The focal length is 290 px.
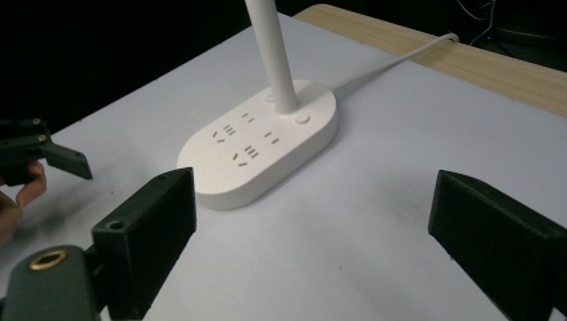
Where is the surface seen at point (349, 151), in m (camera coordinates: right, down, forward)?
(0.067, -0.008, 0.292)

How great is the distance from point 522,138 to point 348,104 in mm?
166

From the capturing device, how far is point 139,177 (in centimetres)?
33.4

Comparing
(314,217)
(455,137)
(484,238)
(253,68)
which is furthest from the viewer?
(253,68)

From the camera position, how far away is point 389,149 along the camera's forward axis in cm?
28.3

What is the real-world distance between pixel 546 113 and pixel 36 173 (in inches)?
18.44

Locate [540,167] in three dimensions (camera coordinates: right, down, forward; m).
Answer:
(0.212, 0.006, 0.238)

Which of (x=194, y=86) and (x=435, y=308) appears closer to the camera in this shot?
(x=435, y=308)

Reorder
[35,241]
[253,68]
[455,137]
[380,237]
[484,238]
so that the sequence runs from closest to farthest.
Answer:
[484,238] < [380,237] < [455,137] < [35,241] < [253,68]

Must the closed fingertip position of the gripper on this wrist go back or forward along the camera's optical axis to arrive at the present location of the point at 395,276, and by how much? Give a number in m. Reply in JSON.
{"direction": "forward", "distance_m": 0.098}

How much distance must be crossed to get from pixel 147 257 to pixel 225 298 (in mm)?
179

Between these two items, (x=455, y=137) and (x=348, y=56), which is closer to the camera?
(x=455, y=137)

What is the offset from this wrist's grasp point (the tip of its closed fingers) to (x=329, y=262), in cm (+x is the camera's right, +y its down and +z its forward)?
(2.7, 7.3, 11.4)

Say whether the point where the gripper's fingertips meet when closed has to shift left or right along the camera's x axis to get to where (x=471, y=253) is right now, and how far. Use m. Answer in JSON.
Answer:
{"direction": "right", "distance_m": 0.043}

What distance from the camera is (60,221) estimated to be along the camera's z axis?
315 millimetres

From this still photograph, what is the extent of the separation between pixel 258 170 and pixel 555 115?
279 millimetres

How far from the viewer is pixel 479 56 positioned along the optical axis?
0.353 m

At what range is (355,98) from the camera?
0.341 meters

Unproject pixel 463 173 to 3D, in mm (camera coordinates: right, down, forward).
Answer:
(157, 11, 252)

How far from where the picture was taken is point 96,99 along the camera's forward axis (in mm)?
486

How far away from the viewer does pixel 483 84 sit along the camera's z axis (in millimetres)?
316

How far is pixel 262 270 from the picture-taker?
0.767 ft

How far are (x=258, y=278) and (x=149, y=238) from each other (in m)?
0.179

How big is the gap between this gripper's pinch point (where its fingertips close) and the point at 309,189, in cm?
16.3

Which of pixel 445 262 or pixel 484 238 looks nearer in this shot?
pixel 484 238

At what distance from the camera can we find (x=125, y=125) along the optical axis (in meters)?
0.407

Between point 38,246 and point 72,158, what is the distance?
135 mm
